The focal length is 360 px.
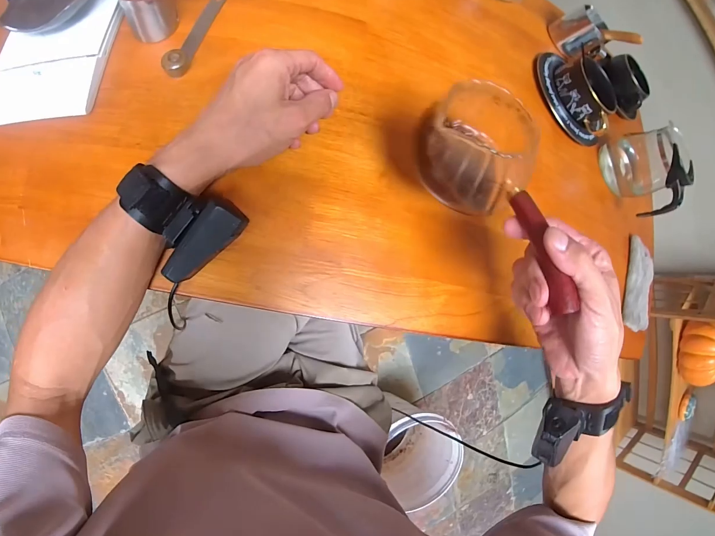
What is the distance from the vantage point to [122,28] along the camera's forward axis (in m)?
0.242

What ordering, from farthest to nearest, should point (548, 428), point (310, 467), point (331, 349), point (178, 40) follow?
point (331, 349)
point (310, 467)
point (178, 40)
point (548, 428)

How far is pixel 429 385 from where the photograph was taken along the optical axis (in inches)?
45.77

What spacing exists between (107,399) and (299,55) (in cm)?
107.8

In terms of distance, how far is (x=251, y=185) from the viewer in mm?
280

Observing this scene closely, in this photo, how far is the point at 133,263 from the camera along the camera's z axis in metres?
0.211

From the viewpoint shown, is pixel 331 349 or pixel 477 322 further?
pixel 331 349

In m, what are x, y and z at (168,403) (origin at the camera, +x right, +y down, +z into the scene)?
(-0.220, 0.163, 0.364)

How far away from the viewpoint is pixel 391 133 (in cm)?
32.9

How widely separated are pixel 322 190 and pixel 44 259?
0.835 feet

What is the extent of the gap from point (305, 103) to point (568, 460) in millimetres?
383

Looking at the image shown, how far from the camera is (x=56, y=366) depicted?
179mm

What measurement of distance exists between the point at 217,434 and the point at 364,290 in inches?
8.29

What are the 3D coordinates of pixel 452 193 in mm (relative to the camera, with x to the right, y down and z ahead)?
(69, -53, 249)

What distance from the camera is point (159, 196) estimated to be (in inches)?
7.95

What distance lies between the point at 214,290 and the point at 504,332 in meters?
0.290

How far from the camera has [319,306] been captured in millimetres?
303

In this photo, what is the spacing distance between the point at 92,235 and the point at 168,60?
0.167 m

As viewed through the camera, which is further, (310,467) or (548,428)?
(310,467)

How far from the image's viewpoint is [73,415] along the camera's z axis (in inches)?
7.59

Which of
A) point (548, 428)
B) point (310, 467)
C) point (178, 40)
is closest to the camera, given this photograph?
point (548, 428)

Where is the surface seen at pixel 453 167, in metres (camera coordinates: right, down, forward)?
(0.068, -0.069, 0.238)

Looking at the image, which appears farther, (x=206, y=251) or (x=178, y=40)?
(x=178, y=40)
